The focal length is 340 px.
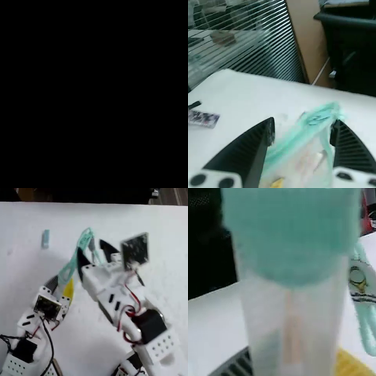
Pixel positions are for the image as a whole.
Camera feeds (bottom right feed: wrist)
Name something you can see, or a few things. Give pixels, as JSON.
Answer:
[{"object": "pouch", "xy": [291, 348]}]

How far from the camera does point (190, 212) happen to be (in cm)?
54.4

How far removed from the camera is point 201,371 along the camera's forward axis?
1.133 feet

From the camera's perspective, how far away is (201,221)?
1.843ft

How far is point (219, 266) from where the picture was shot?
0.628 m

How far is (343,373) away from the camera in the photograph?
13.5cm

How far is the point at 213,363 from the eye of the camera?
35.2 cm

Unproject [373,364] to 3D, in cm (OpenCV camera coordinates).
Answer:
(8.1, 7.3, 29.8)

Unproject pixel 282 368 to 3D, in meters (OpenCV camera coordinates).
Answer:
(0.000, 0.033, 0.130)

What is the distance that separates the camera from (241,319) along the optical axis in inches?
16.08

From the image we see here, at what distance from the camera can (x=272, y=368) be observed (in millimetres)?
132
